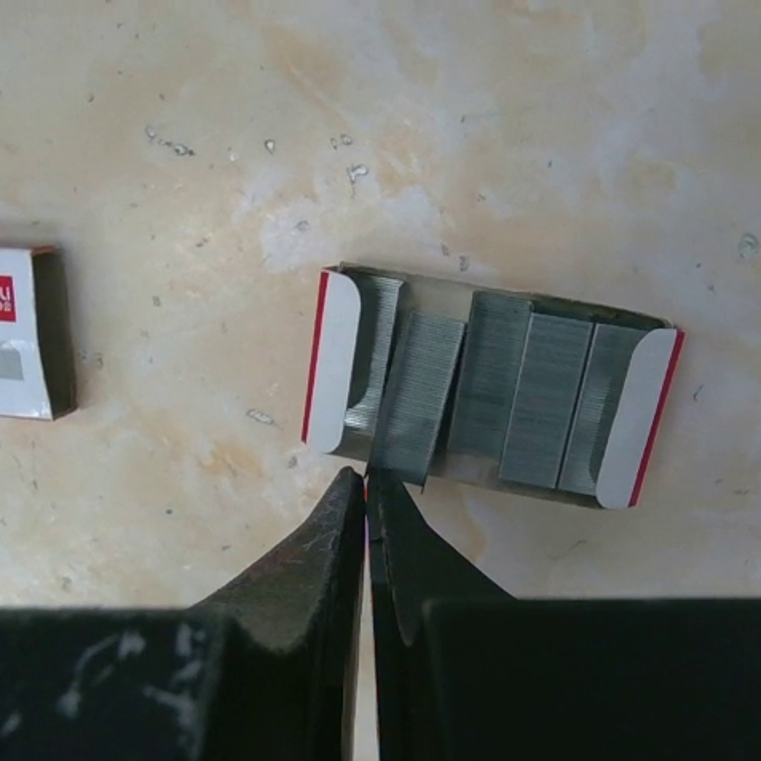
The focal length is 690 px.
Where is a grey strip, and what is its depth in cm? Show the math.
Pixel: (557, 335)
Opposite edges: (528, 483), (562, 317)
Span in pixels = sqrt((562 - 528)**2 + (483 - 317)**2) = 169 px
Physical span ~ 3.5 cm
Depth = focal length * physical span / span in pixels = 690 * 3.5 / 169 = 14.3 cm
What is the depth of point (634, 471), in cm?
14.0
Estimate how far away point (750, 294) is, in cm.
13.6
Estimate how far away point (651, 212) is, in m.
0.134
